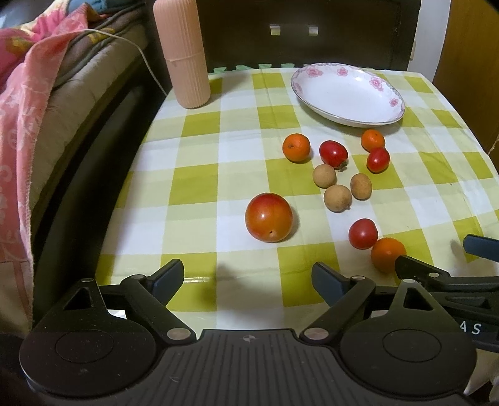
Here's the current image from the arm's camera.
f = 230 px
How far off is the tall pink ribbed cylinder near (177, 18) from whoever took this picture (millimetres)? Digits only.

211

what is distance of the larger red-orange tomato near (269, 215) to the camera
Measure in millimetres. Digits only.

193

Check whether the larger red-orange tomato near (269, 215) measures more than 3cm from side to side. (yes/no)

yes

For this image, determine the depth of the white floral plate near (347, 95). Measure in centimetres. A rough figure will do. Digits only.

33

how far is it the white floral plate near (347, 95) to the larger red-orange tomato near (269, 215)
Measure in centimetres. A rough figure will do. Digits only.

28

